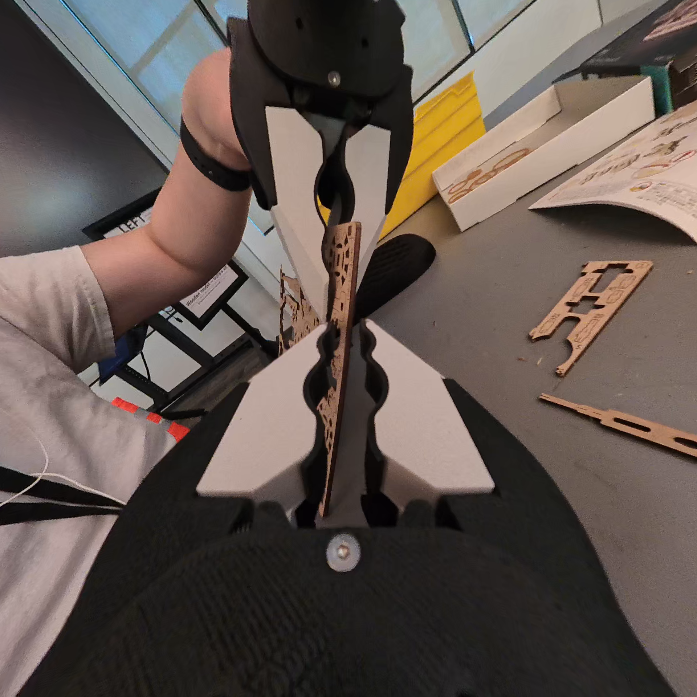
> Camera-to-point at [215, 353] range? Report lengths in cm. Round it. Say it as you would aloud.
two hundred ninety-three centimetres
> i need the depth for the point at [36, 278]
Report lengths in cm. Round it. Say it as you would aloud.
twenty-nine centimetres
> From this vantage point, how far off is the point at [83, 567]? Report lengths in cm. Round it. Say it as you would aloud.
twenty-one centimetres
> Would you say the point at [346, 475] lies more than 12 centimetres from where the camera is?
yep
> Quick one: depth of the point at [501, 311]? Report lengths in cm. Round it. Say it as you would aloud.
twenty centimetres
